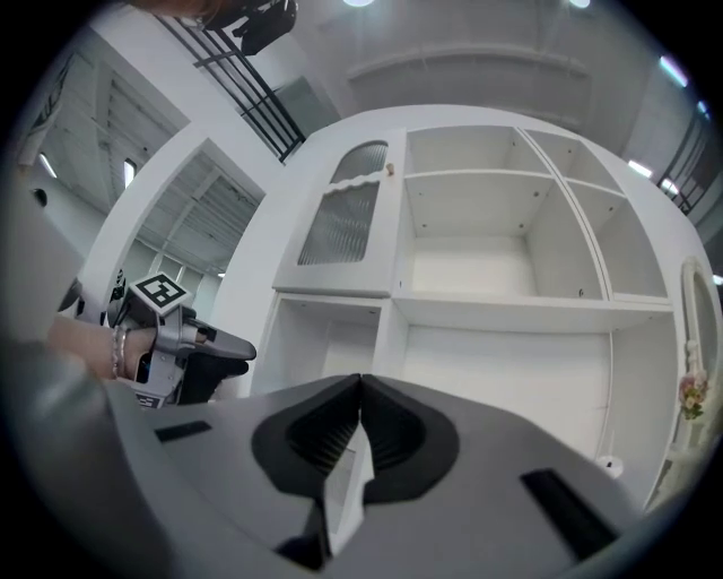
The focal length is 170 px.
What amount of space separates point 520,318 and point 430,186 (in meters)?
0.37

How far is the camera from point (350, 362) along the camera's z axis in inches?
20.18

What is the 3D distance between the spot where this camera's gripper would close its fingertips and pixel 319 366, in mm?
486

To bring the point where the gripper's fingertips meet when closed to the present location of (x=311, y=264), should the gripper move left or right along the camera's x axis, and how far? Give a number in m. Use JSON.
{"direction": "left", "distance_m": 0.110}

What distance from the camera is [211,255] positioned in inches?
143.99

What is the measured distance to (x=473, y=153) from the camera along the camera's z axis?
479 millimetres

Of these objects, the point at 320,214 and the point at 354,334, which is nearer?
the point at 320,214

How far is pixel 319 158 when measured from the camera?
1.28m

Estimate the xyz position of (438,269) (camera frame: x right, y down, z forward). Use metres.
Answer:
(0.240, -0.062, 0.518)

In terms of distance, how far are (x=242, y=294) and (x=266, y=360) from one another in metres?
0.79

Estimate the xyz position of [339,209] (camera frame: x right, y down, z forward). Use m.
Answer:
(-0.062, -0.201, 0.406)

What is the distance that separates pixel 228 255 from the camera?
11.375 feet

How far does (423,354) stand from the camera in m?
0.44

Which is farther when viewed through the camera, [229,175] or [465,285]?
[229,175]

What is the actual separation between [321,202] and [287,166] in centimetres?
173.1

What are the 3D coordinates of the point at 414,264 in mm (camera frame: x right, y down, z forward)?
(165, -82, 544)

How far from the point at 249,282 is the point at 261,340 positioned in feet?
2.46

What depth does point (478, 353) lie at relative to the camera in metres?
0.39

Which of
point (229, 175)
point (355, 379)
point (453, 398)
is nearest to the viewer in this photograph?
point (453, 398)

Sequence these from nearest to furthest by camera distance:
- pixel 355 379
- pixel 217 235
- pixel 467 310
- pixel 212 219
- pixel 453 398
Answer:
1. pixel 453 398
2. pixel 355 379
3. pixel 467 310
4. pixel 212 219
5. pixel 217 235

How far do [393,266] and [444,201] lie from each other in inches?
11.66

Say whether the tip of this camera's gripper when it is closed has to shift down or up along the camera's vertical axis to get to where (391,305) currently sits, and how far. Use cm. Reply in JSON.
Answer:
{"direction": "up", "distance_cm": 2.4}

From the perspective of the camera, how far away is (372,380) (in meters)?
0.10

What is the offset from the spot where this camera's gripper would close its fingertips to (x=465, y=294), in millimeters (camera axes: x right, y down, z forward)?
(163, -44, 132)

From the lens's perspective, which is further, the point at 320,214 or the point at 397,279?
the point at 320,214

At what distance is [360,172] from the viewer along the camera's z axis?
44.0cm

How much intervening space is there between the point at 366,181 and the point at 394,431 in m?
0.49
